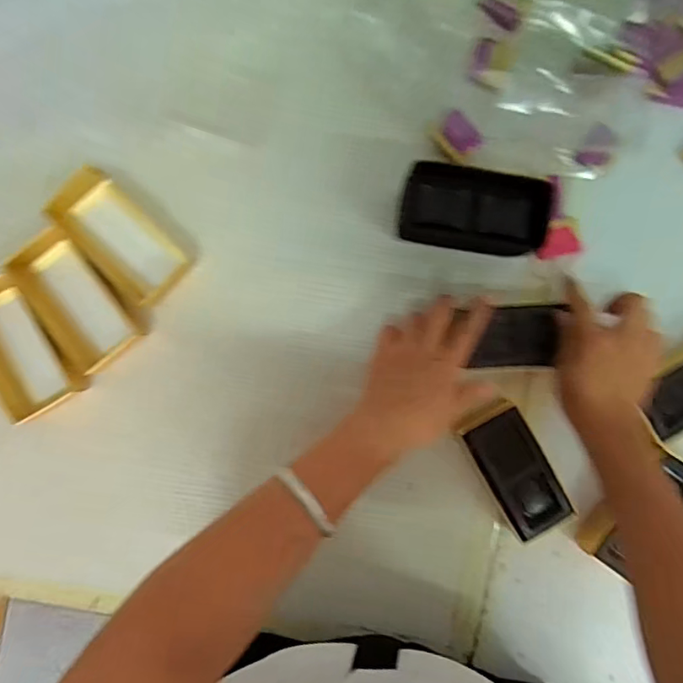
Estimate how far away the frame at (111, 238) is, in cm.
43.6
